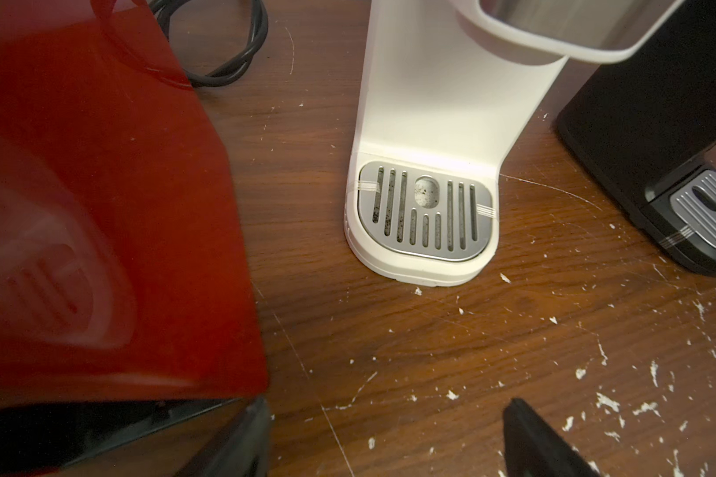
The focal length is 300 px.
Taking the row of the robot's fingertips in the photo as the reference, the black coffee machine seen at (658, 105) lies above it.
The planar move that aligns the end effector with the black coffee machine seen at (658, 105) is 9 in right and 2 in up.
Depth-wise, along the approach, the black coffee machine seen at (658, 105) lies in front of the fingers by 8 in.
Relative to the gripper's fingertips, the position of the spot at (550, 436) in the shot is lower.
